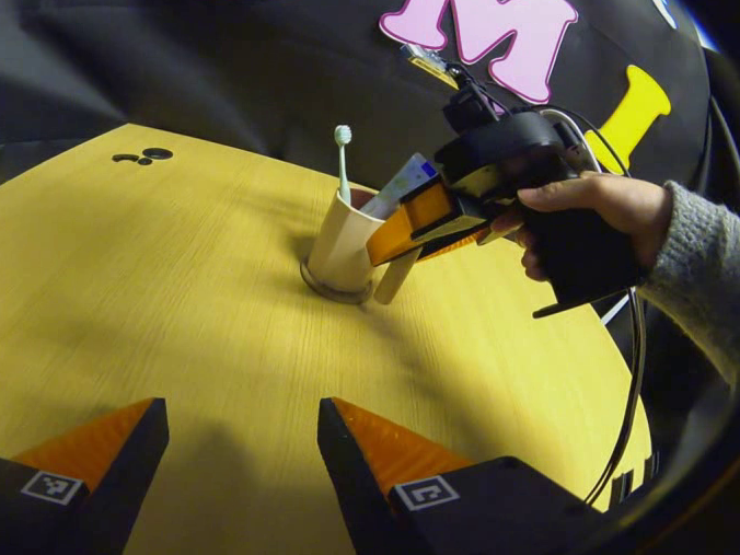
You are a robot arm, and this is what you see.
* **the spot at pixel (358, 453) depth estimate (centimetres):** 12
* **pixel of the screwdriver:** No screwdriver visible.
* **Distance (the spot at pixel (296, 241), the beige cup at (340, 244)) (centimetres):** 12
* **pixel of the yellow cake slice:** Not in the image.
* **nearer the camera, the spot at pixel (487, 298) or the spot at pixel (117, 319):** spot at pixel (117, 319)
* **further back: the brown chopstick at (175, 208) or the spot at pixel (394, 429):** Not in view.
